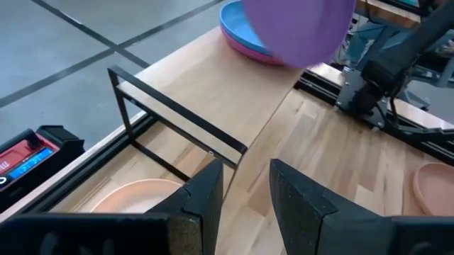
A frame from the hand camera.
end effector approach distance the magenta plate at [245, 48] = 31 cm
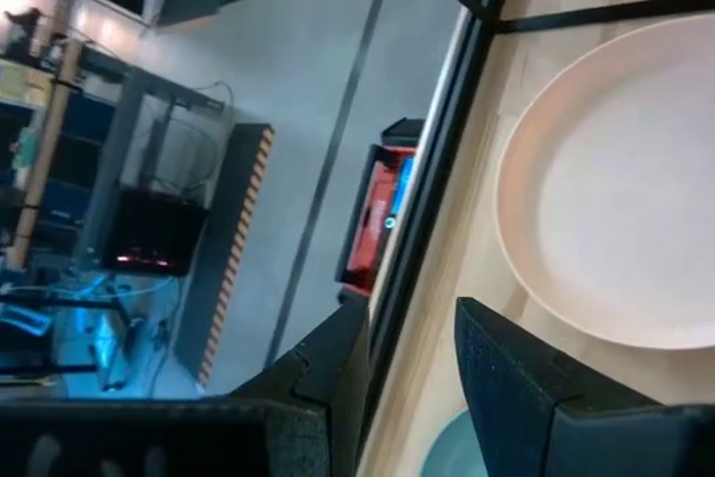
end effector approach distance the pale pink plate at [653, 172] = 16 cm
